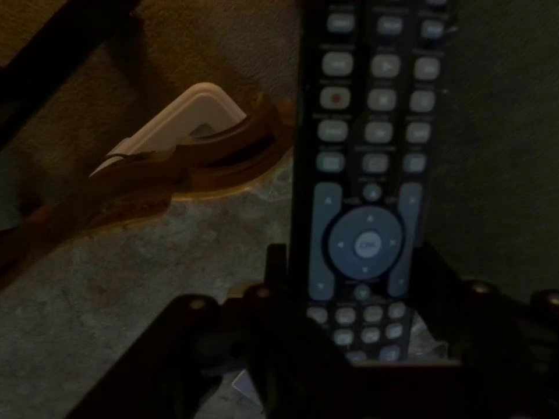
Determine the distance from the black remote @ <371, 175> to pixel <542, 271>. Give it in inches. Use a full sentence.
The direct distance between the black remote @ <371, 175> and pixel <542, 271> works out to 9.1 inches.
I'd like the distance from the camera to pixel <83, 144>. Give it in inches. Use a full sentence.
The picture puts pixel <83, 144> at a depth of 34.0 inches.
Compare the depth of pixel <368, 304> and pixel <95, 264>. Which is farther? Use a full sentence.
Of pixel <368, 304> and pixel <95, 264>, the more distant from the viewpoint is pixel <95, 264>.
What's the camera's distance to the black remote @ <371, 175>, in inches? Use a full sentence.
The distance between the lens and the black remote @ <371, 175> is 5.4 inches.
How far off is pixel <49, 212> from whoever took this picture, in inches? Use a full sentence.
From where the picture was taken, pixel <49, 212> is about 19.4 inches away.
